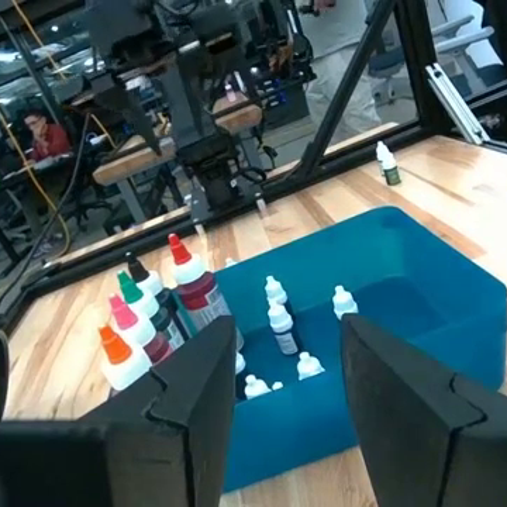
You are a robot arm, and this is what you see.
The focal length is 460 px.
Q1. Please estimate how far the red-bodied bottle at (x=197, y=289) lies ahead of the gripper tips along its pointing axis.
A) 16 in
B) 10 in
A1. B) 10 in

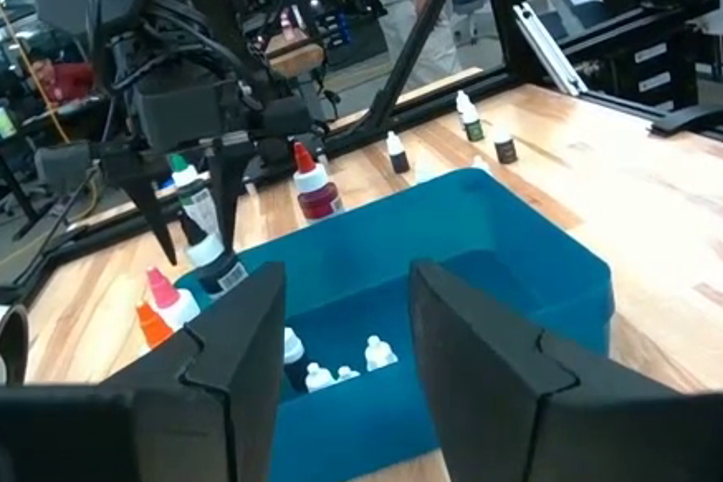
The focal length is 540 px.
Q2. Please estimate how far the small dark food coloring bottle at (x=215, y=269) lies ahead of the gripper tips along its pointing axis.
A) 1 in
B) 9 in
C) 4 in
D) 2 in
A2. B) 9 in

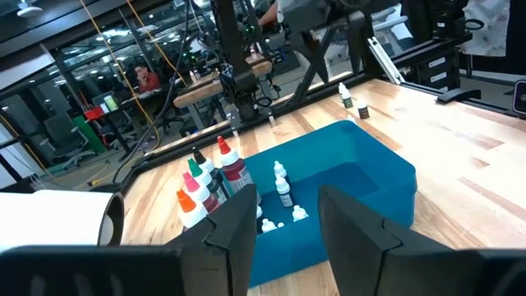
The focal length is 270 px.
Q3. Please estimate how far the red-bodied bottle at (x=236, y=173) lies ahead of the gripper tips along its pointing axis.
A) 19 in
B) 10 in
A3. B) 10 in

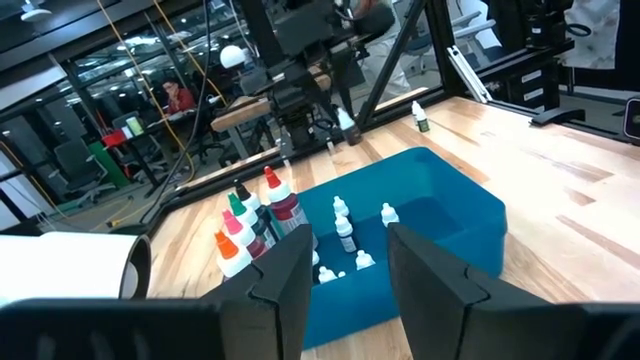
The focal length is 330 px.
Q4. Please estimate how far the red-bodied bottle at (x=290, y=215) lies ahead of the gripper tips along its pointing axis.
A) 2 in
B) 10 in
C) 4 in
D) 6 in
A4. B) 10 in

